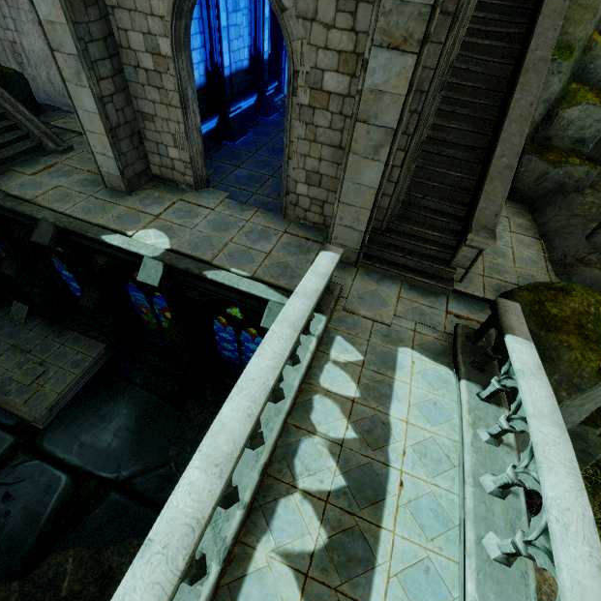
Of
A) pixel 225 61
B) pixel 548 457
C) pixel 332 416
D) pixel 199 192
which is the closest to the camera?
pixel 548 457

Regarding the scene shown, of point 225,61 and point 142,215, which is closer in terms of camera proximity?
point 142,215

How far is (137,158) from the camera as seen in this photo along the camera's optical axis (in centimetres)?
854

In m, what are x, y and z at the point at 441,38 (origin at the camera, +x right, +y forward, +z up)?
(2.21, 4.83, 4.10)

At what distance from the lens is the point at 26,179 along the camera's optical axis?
866 cm

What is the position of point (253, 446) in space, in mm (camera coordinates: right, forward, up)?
(-597, 3895, -1833)

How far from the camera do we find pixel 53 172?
29.9 feet

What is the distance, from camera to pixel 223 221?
8.28m

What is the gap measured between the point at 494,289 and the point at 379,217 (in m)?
3.14

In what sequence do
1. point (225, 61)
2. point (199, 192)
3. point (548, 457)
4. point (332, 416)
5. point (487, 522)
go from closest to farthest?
point (548, 457) → point (487, 522) → point (332, 416) → point (199, 192) → point (225, 61)

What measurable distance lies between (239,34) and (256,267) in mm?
9491

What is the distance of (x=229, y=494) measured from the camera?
3404mm

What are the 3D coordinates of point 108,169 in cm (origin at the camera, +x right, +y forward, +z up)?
(-516, 828, 352)

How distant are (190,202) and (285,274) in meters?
3.84

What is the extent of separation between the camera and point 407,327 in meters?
6.44

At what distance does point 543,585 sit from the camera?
8.72 meters

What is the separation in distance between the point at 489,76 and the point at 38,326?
57.6 ft

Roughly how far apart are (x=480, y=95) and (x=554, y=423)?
7.88m

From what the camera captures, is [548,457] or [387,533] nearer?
[548,457]

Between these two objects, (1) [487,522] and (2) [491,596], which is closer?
(2) [491,596]

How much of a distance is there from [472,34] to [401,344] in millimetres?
8192

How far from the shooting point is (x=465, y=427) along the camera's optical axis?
450 cm

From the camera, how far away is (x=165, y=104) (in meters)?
7.54
